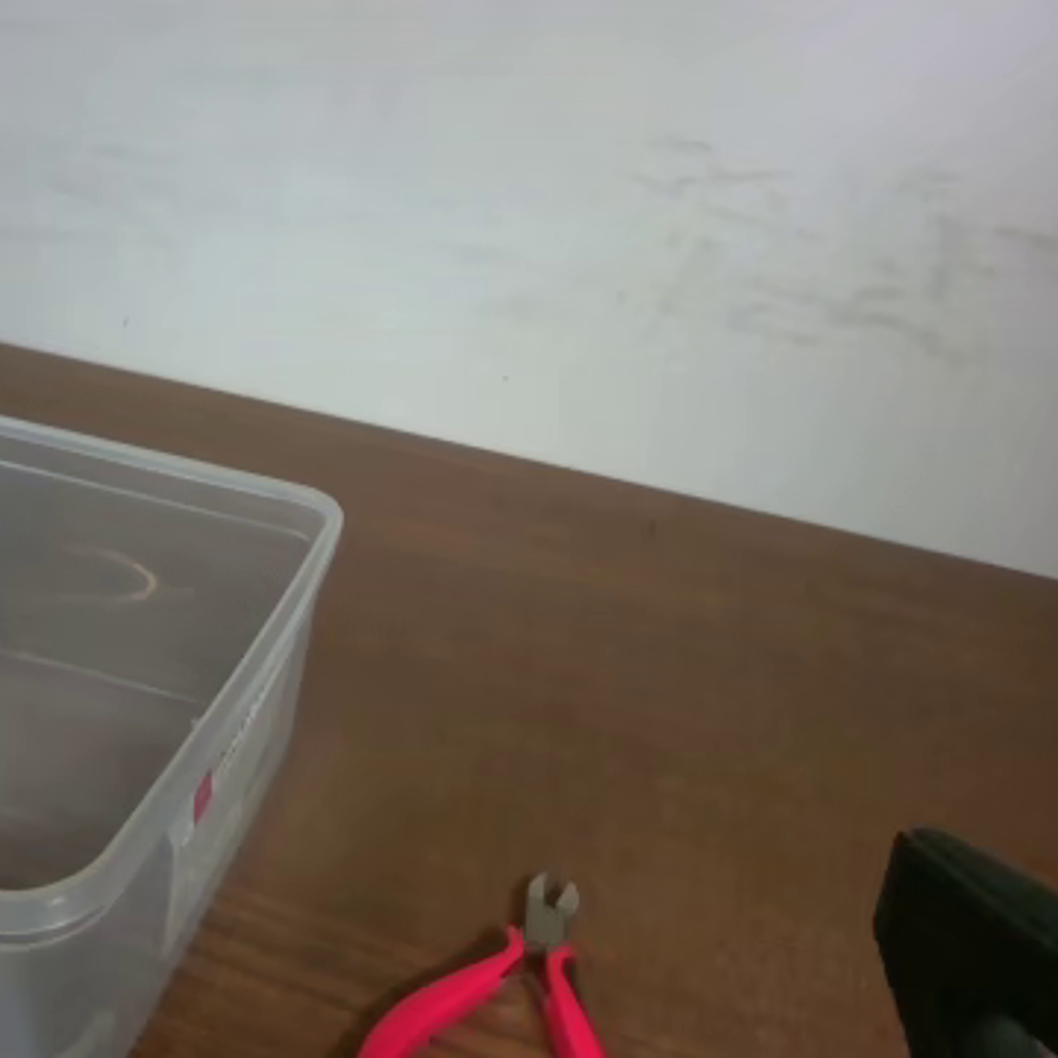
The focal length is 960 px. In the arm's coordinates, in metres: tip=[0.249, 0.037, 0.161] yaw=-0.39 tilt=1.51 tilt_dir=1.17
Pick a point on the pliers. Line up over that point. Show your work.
Pliers: at (439, 1003)
Where the gripper would land: below the picture
Offset right in the picture ~ 0.030 m
Offset up in the picture ~ 0.111 m
Picture right, in the arm's axes = (cos(yaw), sin(yaw)) = (cos(-0.39), sin(-0.39)) = (0.925, -0.380)
Picture up, in the arm's axes = (-sin(yaw), cos(yaw)) = (0.380, 0.925)
Move = offset right * picture right + offset up * picture up = 0.030 * (0.925, -0.380) + 0.111 * (0.380, 0.925) = (0.070, 0.091) m
New position = tip + move = (0.249, 0.037) + (0.070, 0.091) = (0.319, 0.128) m
Distance to move = sqrt(0.070**2 + 0.091**2) = 0.115 m
Lined up to begin with (within 0.02 m)? 0.115 >= 0.02, so no
